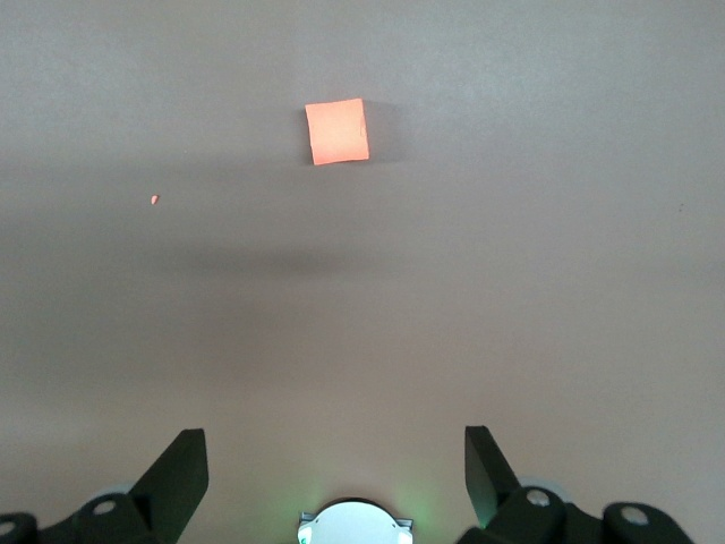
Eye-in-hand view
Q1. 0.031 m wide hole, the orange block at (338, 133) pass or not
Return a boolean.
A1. false

